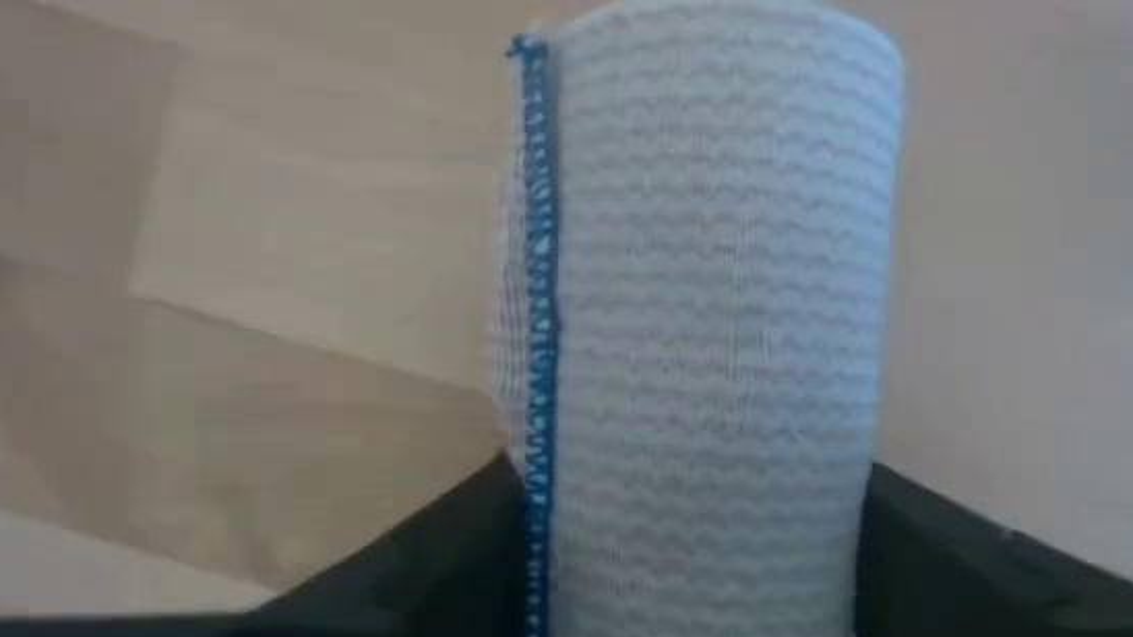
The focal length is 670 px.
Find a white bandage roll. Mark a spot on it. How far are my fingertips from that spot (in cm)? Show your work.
Where the fingertips would meet: at (686, 482), depth: about 10.9 cm
White bandage roll: at (699, 354), depth: about 8.0 cm
Ahead = object depth - fingertip depth = 8.0 - 10.9 = -2.9 cm
Right of the fingertips: about -0.1 cm
Down from the fingertips: about -2.0 cm
Distance = sqrt(ahead^2 + right^2 + down^2) = sqrt((-2.9)^2 + (-0.1)^2 + (-2.0)^2) = 3.5 cm
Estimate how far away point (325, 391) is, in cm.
12.3
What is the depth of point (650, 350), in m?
0.081
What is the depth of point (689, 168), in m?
0.079
